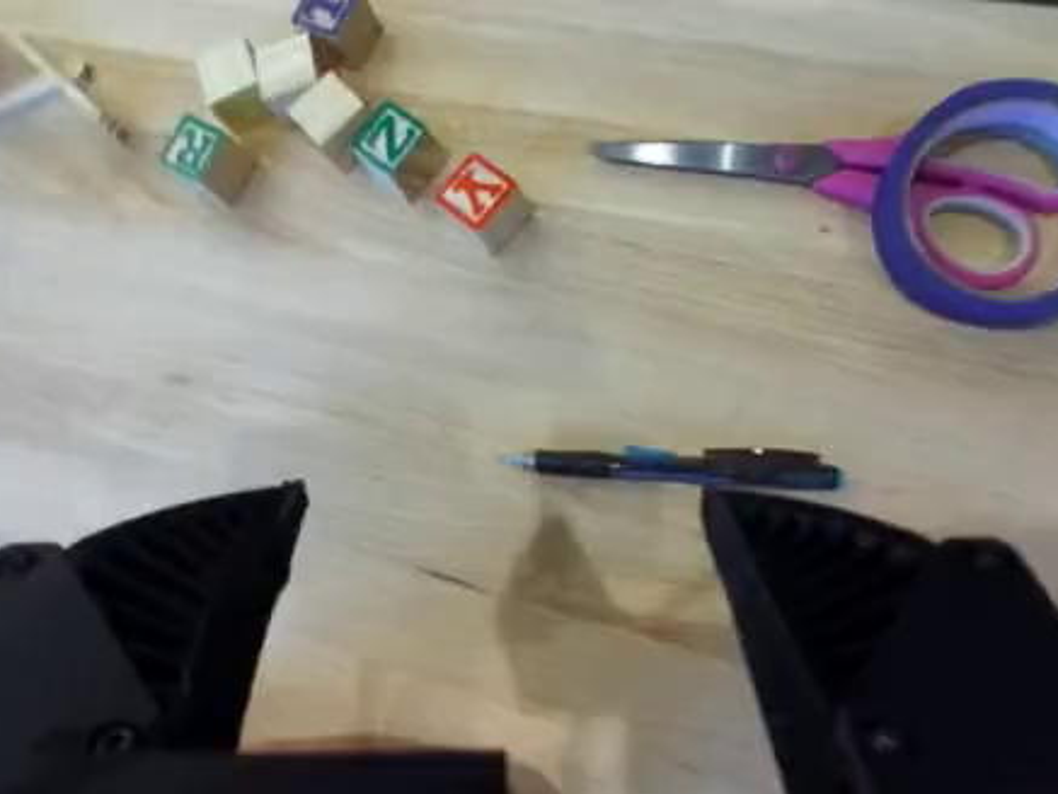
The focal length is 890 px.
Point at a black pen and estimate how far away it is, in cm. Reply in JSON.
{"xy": [681, 465], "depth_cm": 38.3}
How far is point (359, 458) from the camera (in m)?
0.424
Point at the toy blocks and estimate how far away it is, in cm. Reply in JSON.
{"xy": [337, 110], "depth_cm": 43.4}
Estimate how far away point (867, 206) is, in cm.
38.8
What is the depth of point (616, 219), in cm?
42.1
